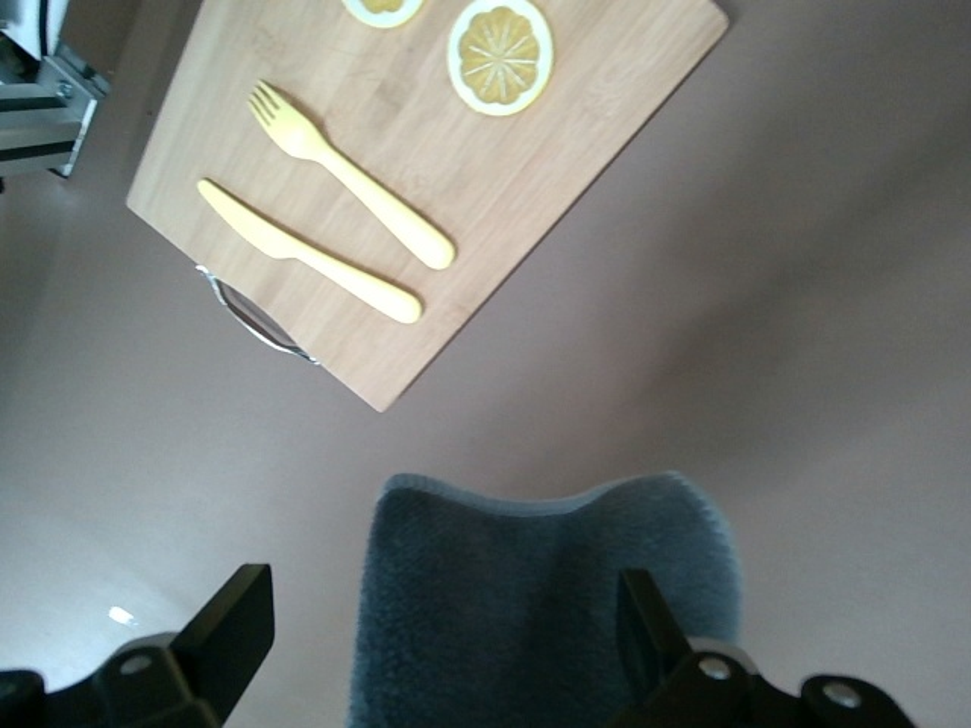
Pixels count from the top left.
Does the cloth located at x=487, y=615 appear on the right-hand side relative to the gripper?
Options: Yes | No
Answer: Yes
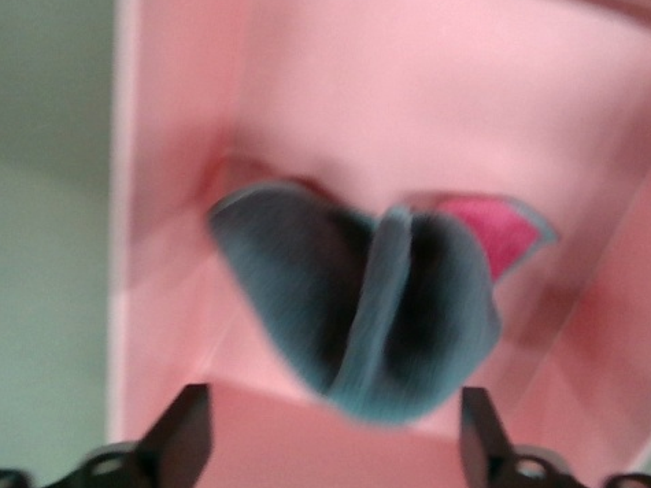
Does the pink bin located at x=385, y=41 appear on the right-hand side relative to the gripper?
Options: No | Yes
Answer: Yes
